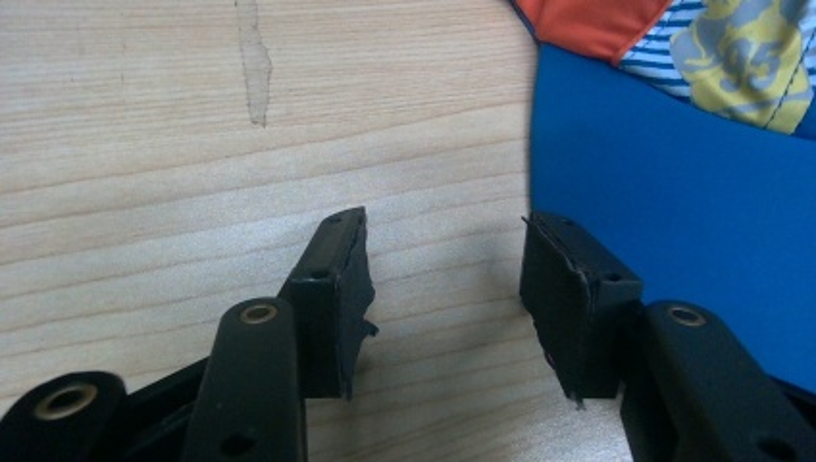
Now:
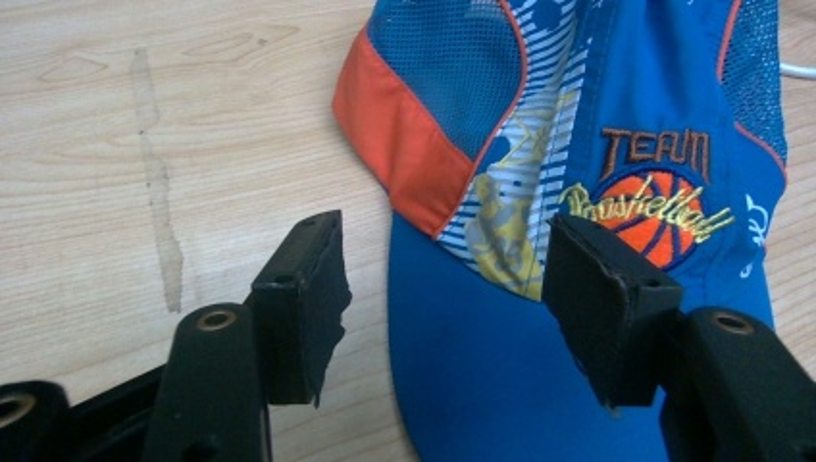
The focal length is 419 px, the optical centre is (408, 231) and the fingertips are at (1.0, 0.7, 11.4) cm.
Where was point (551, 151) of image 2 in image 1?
out of view
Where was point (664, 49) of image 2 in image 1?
out of view
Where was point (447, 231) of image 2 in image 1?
[640, 48]
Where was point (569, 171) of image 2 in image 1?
out of view
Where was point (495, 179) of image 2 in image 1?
out of view
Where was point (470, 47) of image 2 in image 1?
out of view
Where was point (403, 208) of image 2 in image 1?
[563, 36]
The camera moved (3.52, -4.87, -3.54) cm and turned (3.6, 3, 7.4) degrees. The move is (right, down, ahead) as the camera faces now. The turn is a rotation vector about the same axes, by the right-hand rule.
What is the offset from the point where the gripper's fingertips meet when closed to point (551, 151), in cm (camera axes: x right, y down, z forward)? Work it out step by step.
Same point in image 1: out of view, so can't triangulate
Estimated depth: about 12.5 cm
Right of the camera = (x - centre x) * depth / focal length = (551 - 408) * 12.5 / 419 = 4.3 cm
Down from the camera = (y - centre y) * depth / focal length = (151 - 231) * 12.5 / 419 = -2.4 cm
From the fingertips = (right, down, depth) - fingertips = (4.3, -2.4, 12.5) - (1.0, 0.7, 11.4) = (3.3, -3.1, 1.1) cm
Would the fingertips close on that exact spot? no
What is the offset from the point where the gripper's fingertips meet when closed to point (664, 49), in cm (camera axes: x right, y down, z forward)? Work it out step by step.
Same point in image 1: out of view, so can't triangulate
Estimated depth: about 11.9 cm
Right of the camera = (x - centre x) * depth / focal length = (664 - 408) * 11.9 / 419 = 7.3 cm
Down from the camera = (y - centre y) * depth / focal length = (49 - 231) * 11.9 / 419 = -5.2 cm
From the fingertips = (right, down, depth) - fingertips = (7.3, -5.2, 11.9) - (1.0, 0.7, 11.4) = (6.3, -5.9, 0.5) cm
Would the fingertips close on that exact spot? no
